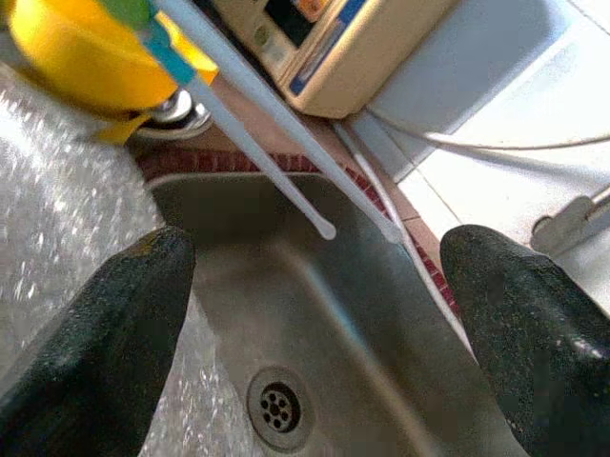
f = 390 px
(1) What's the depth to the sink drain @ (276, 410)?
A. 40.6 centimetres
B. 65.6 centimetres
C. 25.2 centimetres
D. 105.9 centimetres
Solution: A
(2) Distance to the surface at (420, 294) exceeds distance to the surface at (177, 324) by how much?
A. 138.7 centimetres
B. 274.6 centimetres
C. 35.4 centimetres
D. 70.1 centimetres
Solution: C
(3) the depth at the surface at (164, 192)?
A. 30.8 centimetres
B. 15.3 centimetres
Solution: A
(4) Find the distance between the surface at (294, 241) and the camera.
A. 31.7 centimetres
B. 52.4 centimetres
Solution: B
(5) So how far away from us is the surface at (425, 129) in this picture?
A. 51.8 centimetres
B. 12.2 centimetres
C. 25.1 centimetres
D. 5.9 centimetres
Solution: A
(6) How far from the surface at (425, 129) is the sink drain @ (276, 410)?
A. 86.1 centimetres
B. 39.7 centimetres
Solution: B
